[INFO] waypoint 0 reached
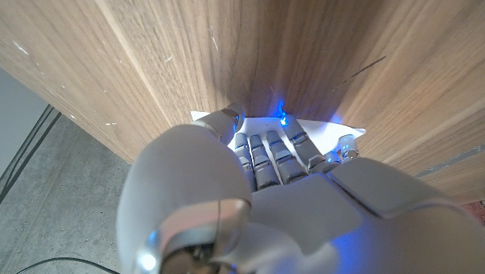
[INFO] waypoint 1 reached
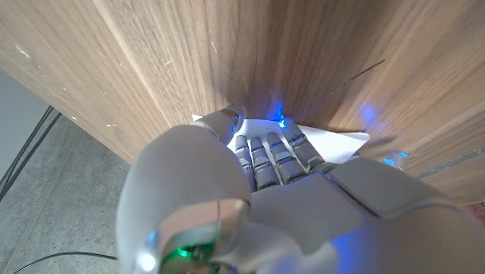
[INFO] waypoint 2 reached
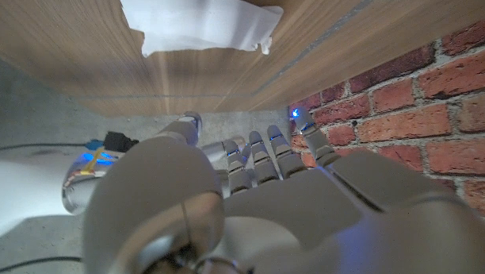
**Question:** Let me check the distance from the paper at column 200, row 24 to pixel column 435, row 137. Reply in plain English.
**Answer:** Close to 49.5cm.

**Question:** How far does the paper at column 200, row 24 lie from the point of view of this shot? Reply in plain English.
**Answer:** I'd estimate 22.9cm.

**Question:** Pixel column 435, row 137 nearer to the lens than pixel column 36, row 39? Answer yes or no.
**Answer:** no

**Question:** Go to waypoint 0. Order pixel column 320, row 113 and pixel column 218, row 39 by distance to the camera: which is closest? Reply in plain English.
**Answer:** Pixel column 218, row 39, I think.

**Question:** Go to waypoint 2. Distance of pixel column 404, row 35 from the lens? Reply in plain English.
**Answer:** Approximately 33.7cm.

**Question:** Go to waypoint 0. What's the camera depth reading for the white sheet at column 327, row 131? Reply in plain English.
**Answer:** The depth is 16.4cm.

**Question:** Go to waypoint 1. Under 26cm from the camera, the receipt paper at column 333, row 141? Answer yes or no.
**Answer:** yes

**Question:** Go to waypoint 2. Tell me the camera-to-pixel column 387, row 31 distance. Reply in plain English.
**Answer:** I'd estimate 31.3cm.

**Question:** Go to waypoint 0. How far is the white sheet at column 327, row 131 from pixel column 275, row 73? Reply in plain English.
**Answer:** ~7.9cm

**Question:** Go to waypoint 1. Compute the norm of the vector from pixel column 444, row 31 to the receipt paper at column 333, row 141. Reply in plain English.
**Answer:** Close to 9.2cm.

